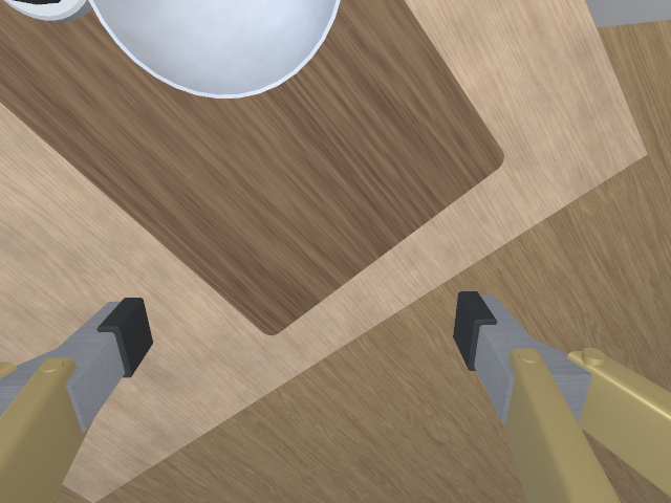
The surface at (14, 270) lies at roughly 18.2 inches from the camera.
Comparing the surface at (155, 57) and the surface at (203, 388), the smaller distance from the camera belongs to the surface at (155, 57).
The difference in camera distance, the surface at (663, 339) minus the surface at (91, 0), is 55.7 inches.
